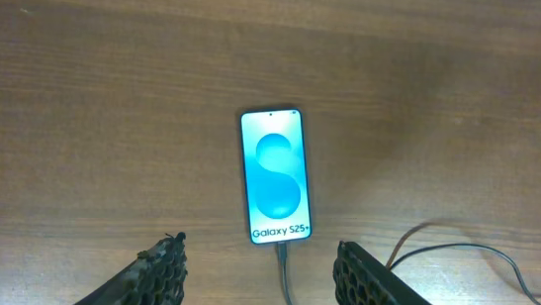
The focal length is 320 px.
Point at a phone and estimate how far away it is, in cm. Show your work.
Location: (272, 137)
Opposite edges: (269, 110), (281, 240)
Apparent span = √((281 - 269)² + (240 - 110)²) = 131 px
True span ≈ 15.9 cm
Depth = focal length · true span / apparent span = 320 · 15.9 / 131 = 38.8 cm
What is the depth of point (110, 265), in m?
0.366
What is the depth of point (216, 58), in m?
0.390
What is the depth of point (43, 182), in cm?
35.9
